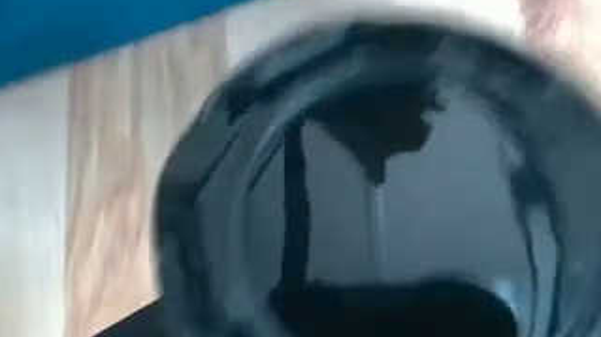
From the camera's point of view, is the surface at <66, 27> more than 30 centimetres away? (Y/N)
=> N
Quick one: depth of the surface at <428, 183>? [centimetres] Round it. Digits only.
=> 7
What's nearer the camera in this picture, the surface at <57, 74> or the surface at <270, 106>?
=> surface at <270, 106>
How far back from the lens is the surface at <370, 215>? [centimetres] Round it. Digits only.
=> 7
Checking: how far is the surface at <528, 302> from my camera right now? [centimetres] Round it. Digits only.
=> 6
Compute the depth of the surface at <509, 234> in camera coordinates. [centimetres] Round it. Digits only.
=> 7
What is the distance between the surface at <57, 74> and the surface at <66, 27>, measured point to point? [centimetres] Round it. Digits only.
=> 2
